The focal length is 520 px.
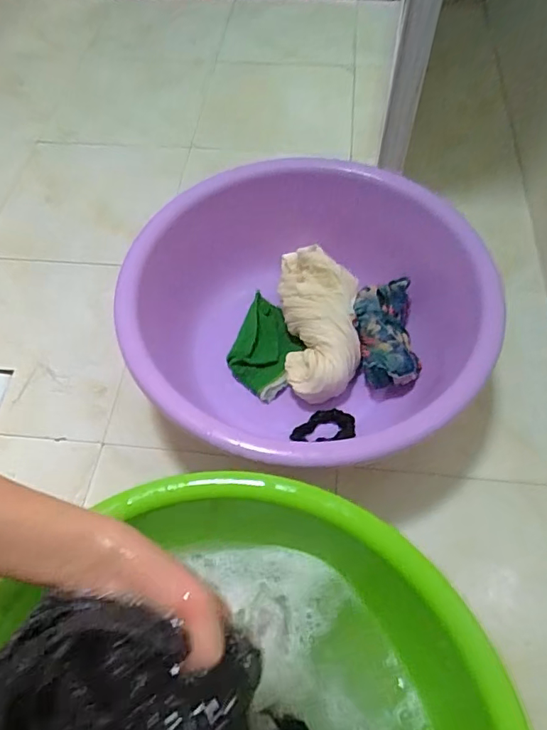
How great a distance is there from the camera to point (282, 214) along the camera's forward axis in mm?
727

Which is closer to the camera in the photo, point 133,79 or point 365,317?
point 365,317

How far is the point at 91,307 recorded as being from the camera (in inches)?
30.03

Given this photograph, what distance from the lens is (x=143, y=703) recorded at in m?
0.302

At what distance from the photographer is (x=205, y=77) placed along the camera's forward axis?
103.4cm

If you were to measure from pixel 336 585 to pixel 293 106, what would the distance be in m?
0.957

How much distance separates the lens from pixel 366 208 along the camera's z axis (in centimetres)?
69.5

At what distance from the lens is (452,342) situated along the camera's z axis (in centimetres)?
60.1

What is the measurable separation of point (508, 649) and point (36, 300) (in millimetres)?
756

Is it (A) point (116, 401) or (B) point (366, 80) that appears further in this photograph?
(B) point (366, 80)

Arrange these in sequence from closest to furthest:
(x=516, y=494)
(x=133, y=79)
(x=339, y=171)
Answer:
1. (x=516, y=494)
2. (x=339, y=171)
3. (x=133, y=79)

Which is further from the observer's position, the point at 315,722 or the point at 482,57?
the point at 482,57

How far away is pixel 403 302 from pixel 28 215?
2.081 ft

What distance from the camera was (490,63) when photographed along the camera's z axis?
1.059m

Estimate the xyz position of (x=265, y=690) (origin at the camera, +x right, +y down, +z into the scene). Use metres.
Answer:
(-0.007, 0.285, 0.454)

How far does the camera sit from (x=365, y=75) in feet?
3.507

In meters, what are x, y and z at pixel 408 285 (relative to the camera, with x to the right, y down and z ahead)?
(0.178, -0.105, 0.685)

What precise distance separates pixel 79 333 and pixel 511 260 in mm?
623

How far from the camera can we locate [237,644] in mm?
348

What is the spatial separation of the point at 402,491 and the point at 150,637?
1.216 ft

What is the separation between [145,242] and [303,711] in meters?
0.539

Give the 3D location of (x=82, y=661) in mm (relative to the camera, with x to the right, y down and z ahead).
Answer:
(-112, 174, 305)

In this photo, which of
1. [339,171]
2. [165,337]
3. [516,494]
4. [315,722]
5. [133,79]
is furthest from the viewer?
[133,79]
